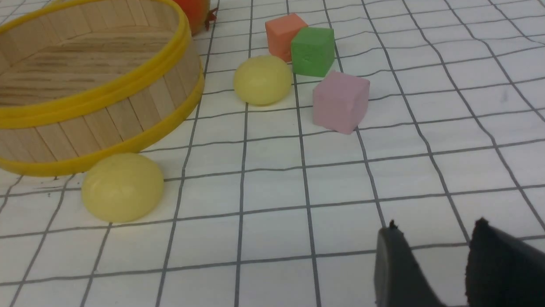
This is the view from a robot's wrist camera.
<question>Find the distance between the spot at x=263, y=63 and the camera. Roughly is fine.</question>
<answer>Around 36cm.</answer>
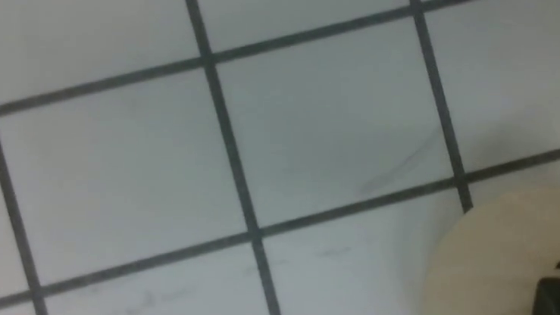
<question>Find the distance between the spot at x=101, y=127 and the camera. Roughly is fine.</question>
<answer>Around 15cm.</answer>
